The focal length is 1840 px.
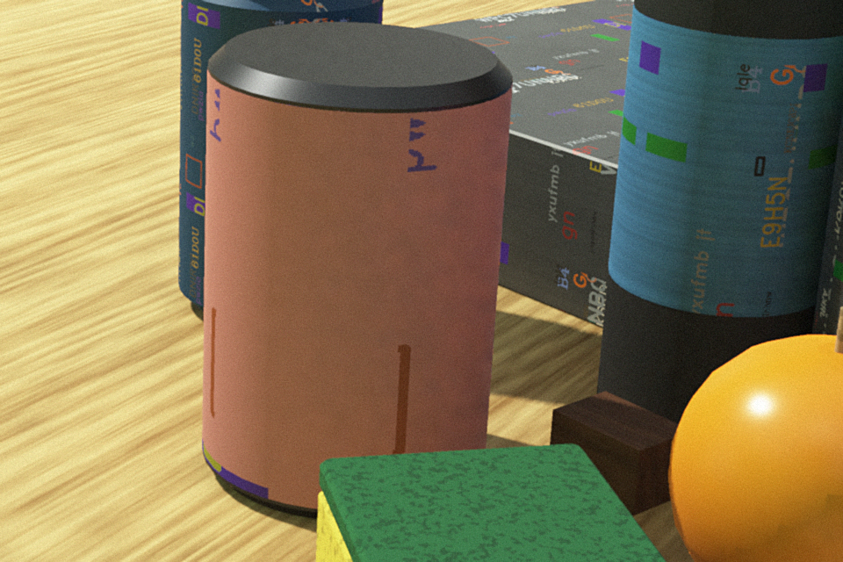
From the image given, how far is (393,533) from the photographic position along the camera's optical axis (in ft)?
1.196

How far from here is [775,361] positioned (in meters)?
0.404

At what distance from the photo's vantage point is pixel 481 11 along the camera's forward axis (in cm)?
102.3

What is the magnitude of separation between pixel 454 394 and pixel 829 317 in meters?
0.103

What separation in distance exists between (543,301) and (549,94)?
8.4 centimetres

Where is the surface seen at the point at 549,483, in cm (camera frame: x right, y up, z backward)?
(2.7, -4.3, -38.9)

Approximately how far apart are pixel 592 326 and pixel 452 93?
18.0cm

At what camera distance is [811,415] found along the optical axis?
38.9 centimetres

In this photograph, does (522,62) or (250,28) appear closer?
(250,28)

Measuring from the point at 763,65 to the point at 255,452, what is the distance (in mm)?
160

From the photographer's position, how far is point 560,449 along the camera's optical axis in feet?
1.330

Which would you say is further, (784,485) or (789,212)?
(789,212)

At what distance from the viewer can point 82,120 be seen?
2.542 feet

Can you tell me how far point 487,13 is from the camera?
3.345 feet

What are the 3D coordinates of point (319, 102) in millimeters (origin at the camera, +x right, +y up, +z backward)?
(-23, 40, -414)

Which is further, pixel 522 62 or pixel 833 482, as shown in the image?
pixel 522 62

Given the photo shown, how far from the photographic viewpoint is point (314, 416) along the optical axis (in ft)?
1.443

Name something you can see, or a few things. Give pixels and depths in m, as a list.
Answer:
- block (621, 446): 0.463 m
